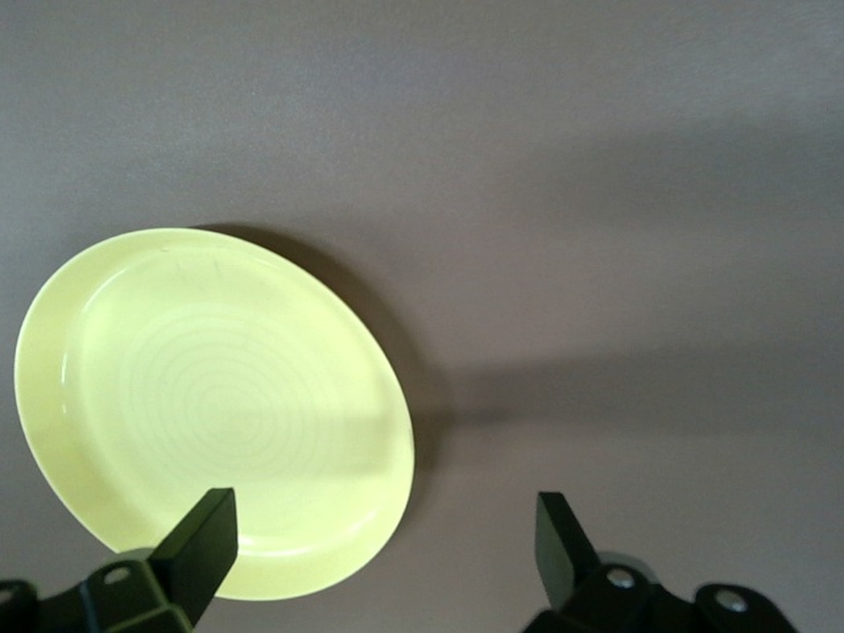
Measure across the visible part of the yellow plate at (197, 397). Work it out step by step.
Actual size ≈ 18.3 cm
Edges: (21, 329), (408, 493)
Apparent size = √((408 - 21)² + (493 - 329)²) = 420 px
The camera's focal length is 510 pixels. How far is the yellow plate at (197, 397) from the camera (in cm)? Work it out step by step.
Distance from the camera = focal length · actual size / apparent size = 510 · 18.3 / 420 = 22.2 cm
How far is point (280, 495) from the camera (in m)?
0.247
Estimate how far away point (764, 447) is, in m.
0.210
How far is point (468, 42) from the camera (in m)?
0.179
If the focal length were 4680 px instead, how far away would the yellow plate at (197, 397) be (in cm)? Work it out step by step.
Distance from the camera = focal length · actual size / apparent size = 4680 · 18.3 / 420 = 203.9 cm
